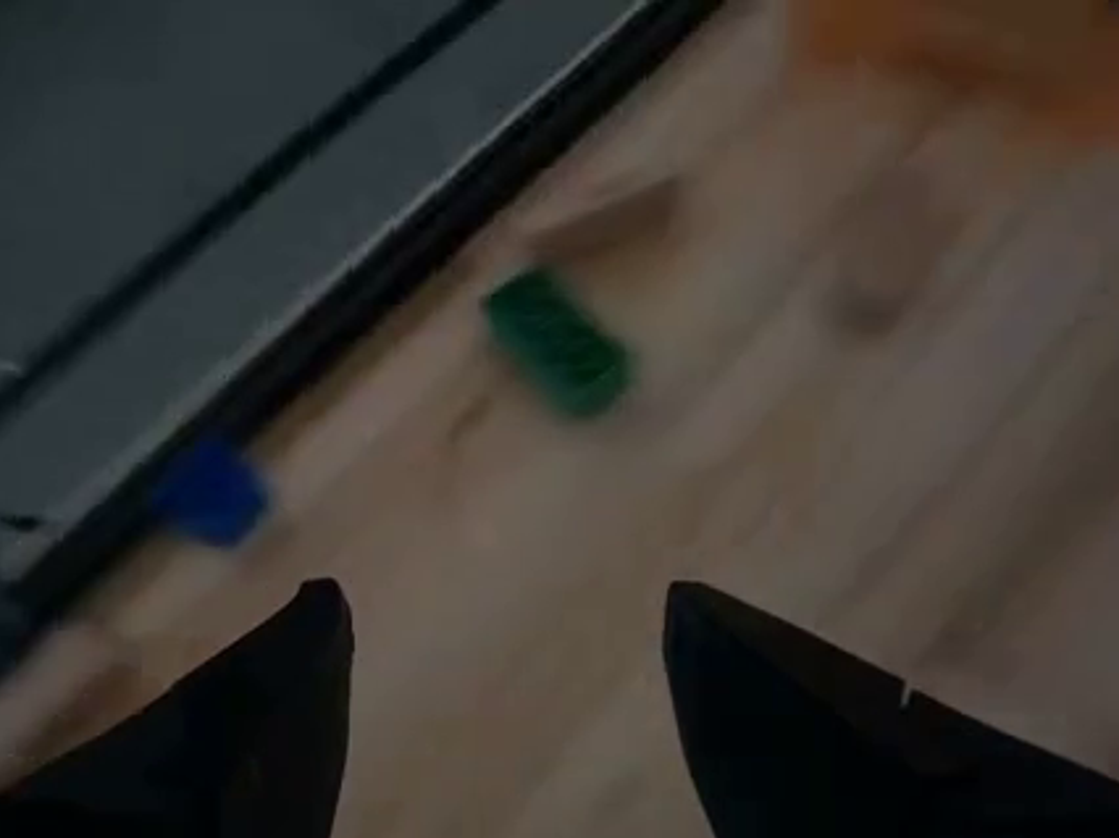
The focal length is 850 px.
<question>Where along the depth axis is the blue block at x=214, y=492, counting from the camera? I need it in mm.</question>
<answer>329 mm.</answer>
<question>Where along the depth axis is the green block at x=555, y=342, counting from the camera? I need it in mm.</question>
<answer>337 mm.</answer>
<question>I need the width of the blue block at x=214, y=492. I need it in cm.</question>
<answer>4.0 cm.</answer>
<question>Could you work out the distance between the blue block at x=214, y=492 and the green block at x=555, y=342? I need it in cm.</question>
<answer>14.6 cm.</answer>
